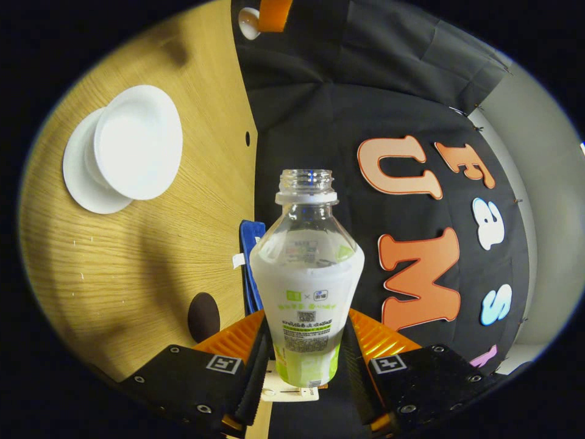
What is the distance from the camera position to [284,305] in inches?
3.44

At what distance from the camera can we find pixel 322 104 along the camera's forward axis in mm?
595

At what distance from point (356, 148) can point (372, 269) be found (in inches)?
17.04

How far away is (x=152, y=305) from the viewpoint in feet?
0.474

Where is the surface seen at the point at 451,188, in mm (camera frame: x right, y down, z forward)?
(569, -135, 526)

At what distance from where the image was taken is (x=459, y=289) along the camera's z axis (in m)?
0.403

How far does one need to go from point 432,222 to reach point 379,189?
210 millimetres

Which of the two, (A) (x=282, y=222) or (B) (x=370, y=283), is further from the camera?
(B) (x=370, y=283)

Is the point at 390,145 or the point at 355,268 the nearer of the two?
the point at 355,268

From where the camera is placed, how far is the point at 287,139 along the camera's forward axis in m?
0.618

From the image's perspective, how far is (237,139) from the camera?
1.548 feet

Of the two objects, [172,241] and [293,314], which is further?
[172,241]

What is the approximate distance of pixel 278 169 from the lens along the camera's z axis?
61.2 cm

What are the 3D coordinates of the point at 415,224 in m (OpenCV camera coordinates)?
(0.358, 0.015, 0.494)

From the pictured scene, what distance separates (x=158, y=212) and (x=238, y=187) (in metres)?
0.297

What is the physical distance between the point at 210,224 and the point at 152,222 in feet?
0.479

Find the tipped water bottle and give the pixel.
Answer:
[306,280]

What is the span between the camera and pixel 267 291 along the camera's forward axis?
0.090m
